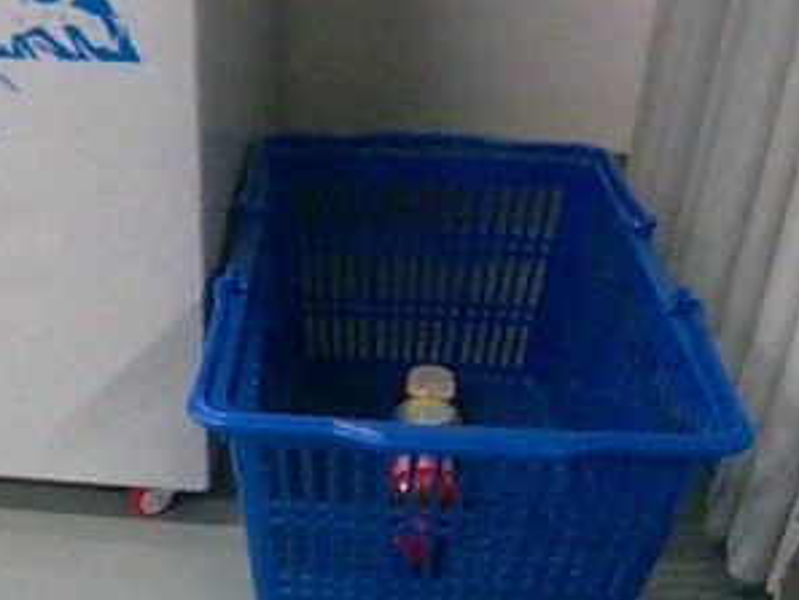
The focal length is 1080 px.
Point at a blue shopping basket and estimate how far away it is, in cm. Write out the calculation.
Position in the image: (547, 536)
Opposite edges: (198, 380), (748, 423)
Size in pixels = sqrt((748 - 198)^2 + (423 - 380)^2) = 552 px
Actual size: about 33.1 cm
Depth = focal length * actual size / size in pixels = 1080 * 33.1 / 552 = 64.8 cm
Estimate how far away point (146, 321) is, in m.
0.805
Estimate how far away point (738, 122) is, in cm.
86.2
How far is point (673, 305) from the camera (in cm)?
72.3
